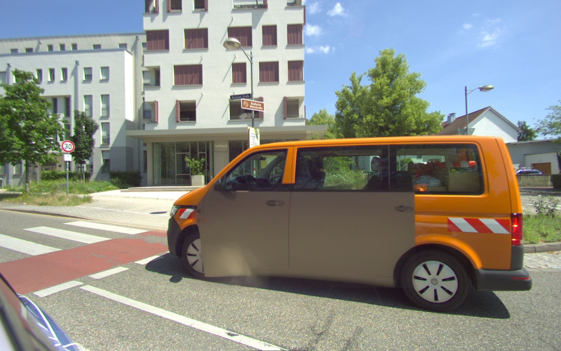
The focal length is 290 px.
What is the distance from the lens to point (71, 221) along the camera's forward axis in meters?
9.16

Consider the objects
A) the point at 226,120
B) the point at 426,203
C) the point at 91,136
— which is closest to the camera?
the point at 426,203

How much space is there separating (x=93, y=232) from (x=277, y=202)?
622cm

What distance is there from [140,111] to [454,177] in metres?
33.7

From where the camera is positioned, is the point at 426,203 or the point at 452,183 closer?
the point at 426,203

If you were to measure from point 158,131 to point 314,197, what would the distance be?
20995 millimetres

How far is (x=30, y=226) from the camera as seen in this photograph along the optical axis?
832cm

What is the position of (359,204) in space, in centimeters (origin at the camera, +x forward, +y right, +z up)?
(334, 96, -33)

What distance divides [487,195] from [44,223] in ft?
36.7

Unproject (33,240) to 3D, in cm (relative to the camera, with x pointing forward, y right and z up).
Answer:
(646, -537, -143)

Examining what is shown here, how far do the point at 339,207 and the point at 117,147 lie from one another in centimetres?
3224

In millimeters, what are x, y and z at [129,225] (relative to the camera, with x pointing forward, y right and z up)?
(8416, -4241, -1423)

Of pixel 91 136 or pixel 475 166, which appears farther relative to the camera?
pixel 91 136

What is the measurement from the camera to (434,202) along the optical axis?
10.2 ft

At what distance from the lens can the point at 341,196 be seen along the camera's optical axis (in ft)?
11.3

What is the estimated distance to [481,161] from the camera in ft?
13.4

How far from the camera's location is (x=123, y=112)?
30491 mm

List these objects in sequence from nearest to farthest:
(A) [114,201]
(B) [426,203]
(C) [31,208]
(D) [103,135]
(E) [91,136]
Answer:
(B) [426,203]
(C) [31,208]
(A) [114,201]
(E) [91,136]
(D) [103,135]

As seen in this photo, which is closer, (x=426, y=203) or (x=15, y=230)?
(x=426, y=203)

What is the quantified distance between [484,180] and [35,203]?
17.5 metres

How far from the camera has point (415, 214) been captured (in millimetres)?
3122

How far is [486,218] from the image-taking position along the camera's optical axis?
9.17 feet

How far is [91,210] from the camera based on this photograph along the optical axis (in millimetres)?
11493
